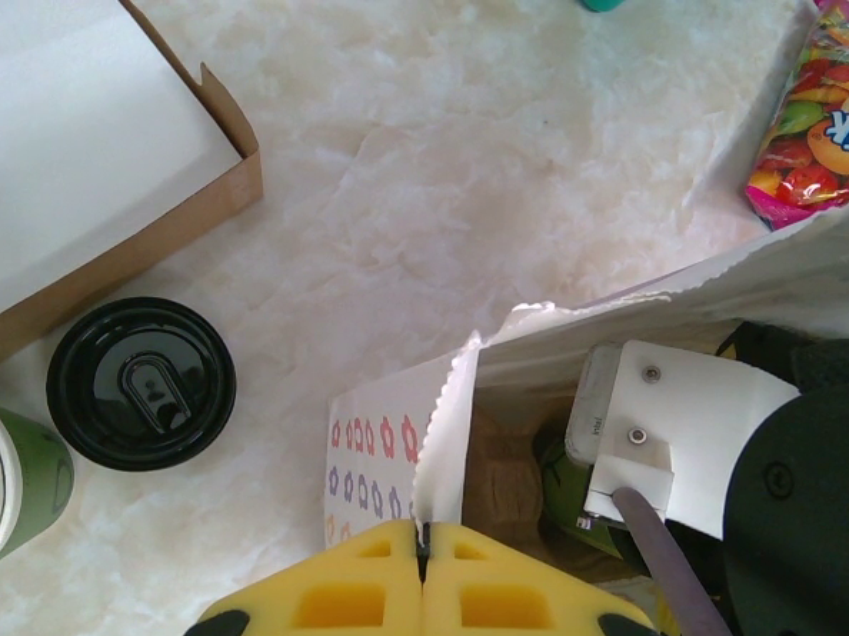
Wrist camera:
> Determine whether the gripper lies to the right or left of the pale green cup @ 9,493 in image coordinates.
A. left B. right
B. right
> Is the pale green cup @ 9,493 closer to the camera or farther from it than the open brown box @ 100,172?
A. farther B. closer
B. closer
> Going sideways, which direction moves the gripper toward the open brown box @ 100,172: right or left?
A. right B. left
B. left
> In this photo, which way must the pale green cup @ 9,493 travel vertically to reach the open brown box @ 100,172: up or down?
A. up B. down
A. up
